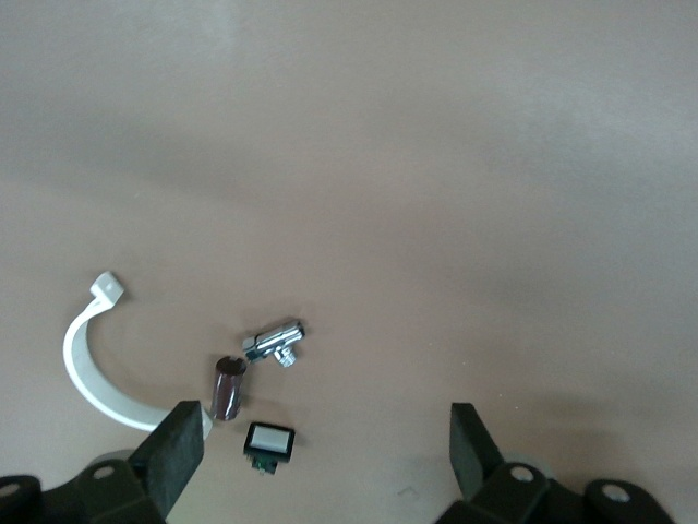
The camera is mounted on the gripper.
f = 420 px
(1) Which is further into the scene, the spot at (627,22) or the spot at (240,307)?
A. the spot at (240,307)
B. the spot at (627,22)
Solution: A
(2) Could you estimate how far the spot at (276,138) is from the camera?
A. 73.3 cm
B. 353.8 cm
C. 161.1 cm
D. 33.4 cm
Solution: D
(3) distance from camera to the spot at (209,218)?
A. 54.9 cm
B. 24.2 cm
C. 36.4 cm
Solution: C
(4) How much is the distance from the spot at (209,218) to the spot at (627,22)?
A. 19.9 cm
B. 61.2 cm
C. 11.4 cm
D. 34.9 cm
Solution: D
(5) What depth would a depth sensor at the camera report for the spot at (580,247)?
A. 36.8 cm
B. 19.4 cm
C. 133.4 cm
D. 70.1 cm
Solution: A
